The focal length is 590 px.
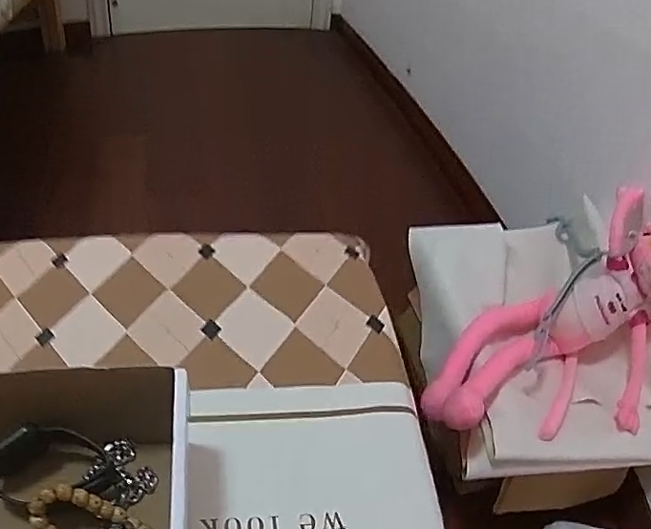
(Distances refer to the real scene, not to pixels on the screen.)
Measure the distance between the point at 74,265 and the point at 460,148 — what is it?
1155mm

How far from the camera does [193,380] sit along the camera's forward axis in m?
0.37

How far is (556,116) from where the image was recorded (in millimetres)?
1000

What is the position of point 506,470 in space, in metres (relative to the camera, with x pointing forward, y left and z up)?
(0.653, -0.224, -0.233)

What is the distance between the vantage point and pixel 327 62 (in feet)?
6.65

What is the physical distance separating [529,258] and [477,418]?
0.37 m

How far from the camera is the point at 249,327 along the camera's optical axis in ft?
1.37

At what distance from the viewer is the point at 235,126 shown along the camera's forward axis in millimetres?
1576

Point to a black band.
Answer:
(18,457)

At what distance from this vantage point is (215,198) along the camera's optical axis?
51.60 inches

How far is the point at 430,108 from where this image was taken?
156.4cm

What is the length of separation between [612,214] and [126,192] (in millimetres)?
1004

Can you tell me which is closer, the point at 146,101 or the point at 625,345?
the point at 625,345

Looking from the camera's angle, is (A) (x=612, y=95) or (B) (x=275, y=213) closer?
(A) (x=612, y=95)

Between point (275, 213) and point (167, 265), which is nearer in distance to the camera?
point (167, 265)

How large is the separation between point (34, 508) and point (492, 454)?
533 millimetres

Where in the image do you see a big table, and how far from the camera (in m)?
(122, 303), 0.418 m

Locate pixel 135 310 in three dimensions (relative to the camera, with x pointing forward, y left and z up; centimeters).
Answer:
(41.3, 13.8, -3.2)

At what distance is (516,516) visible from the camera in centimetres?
79.6
